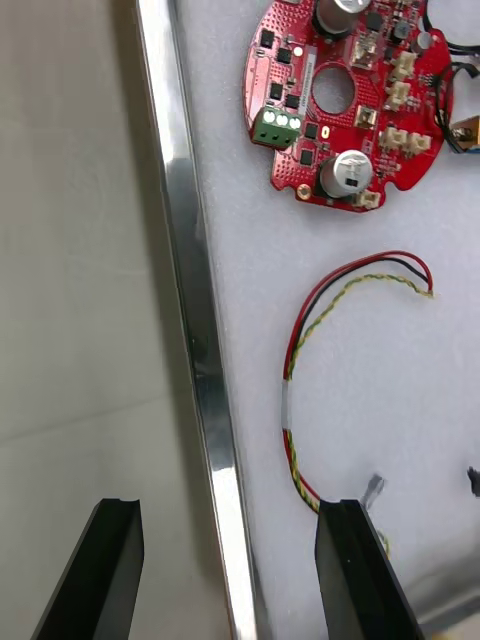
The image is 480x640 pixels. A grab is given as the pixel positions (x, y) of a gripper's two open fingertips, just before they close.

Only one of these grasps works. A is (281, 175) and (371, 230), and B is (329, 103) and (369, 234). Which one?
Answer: B

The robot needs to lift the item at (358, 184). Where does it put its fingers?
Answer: [[327, 128], [350, 220]]

